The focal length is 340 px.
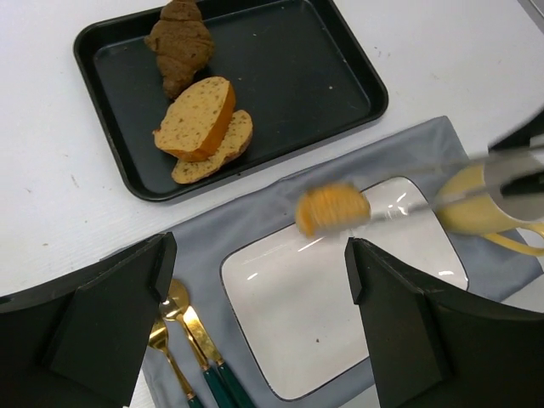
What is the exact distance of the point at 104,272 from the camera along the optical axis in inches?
3.87

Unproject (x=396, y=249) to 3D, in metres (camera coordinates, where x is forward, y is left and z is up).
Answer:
(0.383, -0.143, -0.049)

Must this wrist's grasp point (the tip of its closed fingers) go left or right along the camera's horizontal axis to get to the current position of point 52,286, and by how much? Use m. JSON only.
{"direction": "left", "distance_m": 0.053}

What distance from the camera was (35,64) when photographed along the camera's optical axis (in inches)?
15.45

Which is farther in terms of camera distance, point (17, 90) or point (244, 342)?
point (17, 90)

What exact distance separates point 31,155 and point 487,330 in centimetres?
43.5

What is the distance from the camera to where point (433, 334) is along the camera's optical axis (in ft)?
0.24

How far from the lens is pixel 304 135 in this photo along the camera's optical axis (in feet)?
1.38

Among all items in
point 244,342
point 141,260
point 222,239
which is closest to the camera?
point 141,260

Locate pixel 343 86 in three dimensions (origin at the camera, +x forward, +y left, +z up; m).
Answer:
(0.450, -0.097, 0.163)

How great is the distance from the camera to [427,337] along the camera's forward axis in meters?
0.08

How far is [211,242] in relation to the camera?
0.36 metres

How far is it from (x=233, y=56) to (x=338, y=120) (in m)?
0.16

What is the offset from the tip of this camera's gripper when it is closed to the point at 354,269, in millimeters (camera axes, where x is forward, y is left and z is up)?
(-5, -42, -11)

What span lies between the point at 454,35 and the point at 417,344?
0.58 meters

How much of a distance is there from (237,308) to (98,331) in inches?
9.60

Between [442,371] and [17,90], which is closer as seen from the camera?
[442,371]

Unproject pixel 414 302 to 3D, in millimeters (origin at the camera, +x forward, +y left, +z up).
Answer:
(83, -36, -24)

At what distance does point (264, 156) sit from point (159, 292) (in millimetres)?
276

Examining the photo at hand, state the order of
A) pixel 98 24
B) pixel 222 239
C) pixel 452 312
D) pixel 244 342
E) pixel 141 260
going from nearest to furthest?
1. pixel 452 312
2. pixel 141 260
3. pixel 244 342
4. pixel 222 239
5. pixel 98 24

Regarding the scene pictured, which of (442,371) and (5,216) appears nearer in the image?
(442,371)

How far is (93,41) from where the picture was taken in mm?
398

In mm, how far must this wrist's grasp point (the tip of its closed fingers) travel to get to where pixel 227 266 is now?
194

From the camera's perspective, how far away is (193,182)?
357mm

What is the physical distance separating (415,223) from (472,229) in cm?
5.9

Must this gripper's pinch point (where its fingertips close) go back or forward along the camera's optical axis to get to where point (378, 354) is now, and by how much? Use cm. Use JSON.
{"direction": "back", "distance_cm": 3.7}

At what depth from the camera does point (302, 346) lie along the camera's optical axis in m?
0.34
